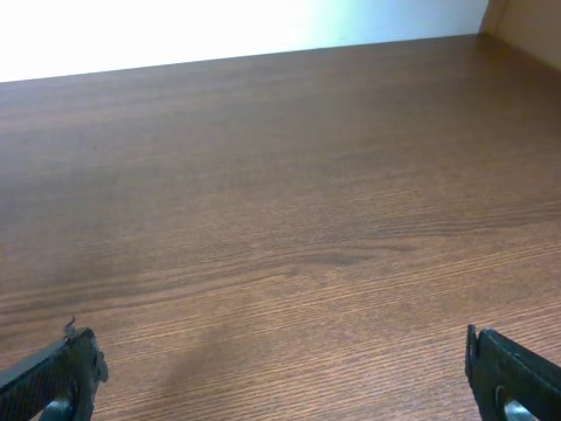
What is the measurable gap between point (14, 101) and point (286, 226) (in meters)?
0.416

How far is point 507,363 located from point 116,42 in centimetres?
60.1

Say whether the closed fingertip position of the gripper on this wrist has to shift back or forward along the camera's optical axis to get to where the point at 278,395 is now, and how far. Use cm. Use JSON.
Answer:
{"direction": "forward", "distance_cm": 12.6}

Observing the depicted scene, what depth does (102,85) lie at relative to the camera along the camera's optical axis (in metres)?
0.518

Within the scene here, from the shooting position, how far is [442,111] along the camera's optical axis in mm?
459

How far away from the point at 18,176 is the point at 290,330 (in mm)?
313

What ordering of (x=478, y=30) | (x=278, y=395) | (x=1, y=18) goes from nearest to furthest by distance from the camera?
(x=278, y=395)
(x=1, y=18)
(x=478, y=30)

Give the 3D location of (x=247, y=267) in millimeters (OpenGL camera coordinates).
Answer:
(-25, -43, -290)

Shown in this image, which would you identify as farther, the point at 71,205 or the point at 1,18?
the point at 1,18

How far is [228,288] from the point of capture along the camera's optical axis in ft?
0.905

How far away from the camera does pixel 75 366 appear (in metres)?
0.085

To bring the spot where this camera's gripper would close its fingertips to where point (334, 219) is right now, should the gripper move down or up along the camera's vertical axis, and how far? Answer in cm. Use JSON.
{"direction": "up", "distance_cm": 2.7}

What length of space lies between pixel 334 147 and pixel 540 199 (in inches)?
7.87

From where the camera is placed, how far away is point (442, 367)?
0.231m

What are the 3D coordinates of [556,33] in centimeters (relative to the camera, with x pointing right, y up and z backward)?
(41.0, 26.3, -54.9)

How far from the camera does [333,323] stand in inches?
10.01

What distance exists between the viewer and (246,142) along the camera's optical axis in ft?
1.359

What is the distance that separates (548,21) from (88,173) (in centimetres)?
66.9

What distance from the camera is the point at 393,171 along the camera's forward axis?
1.227ft

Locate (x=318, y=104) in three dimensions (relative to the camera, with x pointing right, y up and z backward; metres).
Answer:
(0.048, 0.132, -0.473)

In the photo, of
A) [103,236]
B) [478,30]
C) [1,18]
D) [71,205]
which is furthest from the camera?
[478,30]

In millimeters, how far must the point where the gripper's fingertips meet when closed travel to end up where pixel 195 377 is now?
159

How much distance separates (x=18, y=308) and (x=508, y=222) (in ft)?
1.273

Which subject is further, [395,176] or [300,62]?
[300,62]

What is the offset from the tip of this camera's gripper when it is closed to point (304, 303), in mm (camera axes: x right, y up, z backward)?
(16, -31, -171)

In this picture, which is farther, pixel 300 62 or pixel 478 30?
pixel 478 30

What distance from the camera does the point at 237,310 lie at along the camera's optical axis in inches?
10.34
